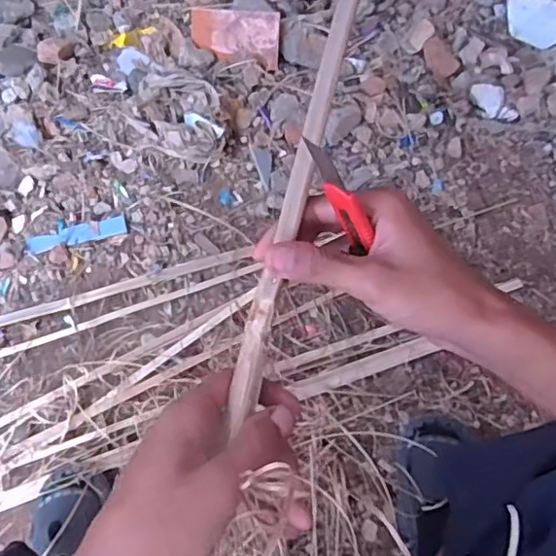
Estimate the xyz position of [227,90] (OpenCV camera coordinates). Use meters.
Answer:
(-0.106, -0.399, 1.190)

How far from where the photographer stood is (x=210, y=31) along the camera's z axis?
1235mm

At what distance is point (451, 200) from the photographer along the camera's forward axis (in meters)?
1.14

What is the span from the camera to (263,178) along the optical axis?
1.15m

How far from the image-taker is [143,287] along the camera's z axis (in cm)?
104.3

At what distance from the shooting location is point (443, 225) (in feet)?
3.77

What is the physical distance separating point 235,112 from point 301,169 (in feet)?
2.81

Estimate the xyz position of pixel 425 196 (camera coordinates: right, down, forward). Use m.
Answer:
(0.284, -0.163, 1.162)

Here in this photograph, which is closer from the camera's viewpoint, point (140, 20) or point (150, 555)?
point (150, 555)

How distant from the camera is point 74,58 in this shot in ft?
3.96

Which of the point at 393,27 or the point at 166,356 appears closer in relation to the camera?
the point at 166,356

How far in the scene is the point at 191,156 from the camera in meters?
1.12

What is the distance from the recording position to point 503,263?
3.650ft

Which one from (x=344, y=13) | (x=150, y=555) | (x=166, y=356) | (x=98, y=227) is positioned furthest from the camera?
(x=98, y=227)

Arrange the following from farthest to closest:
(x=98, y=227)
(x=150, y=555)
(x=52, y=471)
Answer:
(x=98, y=227), (x=52, y=471), (x=150, y=555)

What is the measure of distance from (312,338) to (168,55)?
0.69 metres

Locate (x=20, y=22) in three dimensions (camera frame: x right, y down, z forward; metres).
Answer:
(-0.615, -0.612, 1.268)

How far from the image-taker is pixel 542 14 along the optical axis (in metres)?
1.30

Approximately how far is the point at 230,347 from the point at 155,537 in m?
0.69

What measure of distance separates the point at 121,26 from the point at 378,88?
61.7 cm

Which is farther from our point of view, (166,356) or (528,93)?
(528,93)

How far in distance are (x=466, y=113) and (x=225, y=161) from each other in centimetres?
51.5

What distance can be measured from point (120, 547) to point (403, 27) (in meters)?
1.26
